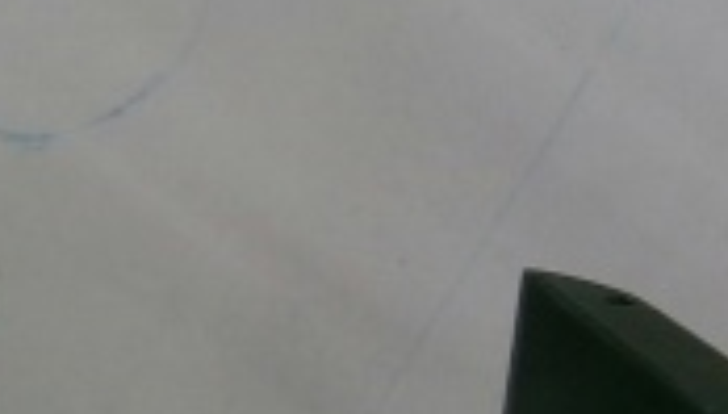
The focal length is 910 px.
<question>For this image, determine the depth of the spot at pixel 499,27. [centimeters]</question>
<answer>19.5 centimeters</answer>
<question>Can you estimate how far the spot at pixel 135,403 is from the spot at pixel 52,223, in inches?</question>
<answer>1.6 inches</answer>
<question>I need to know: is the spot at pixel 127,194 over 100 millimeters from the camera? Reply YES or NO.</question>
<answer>YES</answer>
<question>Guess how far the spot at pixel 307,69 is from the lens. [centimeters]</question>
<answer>18.9 centimeters</answer>
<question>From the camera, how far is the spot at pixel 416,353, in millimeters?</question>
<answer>186 millimeters</answer>
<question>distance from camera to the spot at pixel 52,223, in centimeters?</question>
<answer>17.8 centimeters</answer>
